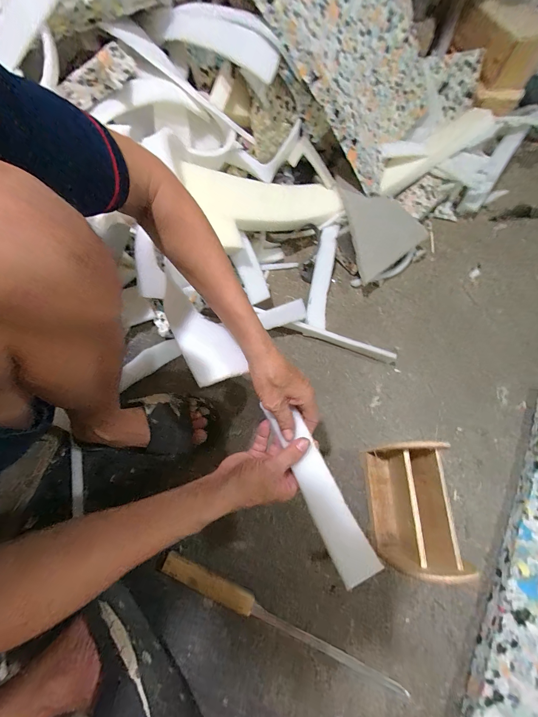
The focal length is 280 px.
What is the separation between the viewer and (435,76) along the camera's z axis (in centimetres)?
85.3

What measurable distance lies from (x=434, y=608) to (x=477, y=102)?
127.9 centimetres

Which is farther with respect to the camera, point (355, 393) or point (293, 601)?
point (355, 393)

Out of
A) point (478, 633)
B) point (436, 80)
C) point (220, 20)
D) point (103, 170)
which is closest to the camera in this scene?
point (103, 170)

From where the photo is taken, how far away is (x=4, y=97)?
184 millimetres

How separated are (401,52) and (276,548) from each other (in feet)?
3.905

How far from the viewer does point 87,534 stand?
0.901 feet

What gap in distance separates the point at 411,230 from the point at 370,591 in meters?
0.752

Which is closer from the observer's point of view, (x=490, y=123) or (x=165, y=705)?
(x=165, y=705)

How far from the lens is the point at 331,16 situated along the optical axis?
1.934ft

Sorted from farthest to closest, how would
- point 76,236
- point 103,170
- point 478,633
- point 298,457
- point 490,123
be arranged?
point 490,123, point 478,633, point 298,457, point 103,170, point 76,236

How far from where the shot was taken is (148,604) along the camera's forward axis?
1.530 feet

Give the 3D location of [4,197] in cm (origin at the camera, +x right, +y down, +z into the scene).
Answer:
(-13.2, -8.1, 14.1)

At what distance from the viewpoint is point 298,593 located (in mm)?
470

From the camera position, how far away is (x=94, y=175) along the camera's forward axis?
23.3 centimetres

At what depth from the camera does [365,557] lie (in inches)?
11.95

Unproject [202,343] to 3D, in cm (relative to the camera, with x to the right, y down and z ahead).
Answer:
(-9.3, -2.1, 39.1)

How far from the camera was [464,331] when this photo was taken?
0.647 metres

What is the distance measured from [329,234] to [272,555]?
69.6 centimetres

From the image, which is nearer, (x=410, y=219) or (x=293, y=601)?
(x=293, y=601)

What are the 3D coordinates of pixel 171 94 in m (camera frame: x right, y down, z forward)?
(-0.197, -0.534, 0.569)

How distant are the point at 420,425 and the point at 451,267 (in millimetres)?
427

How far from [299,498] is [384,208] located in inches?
27.49
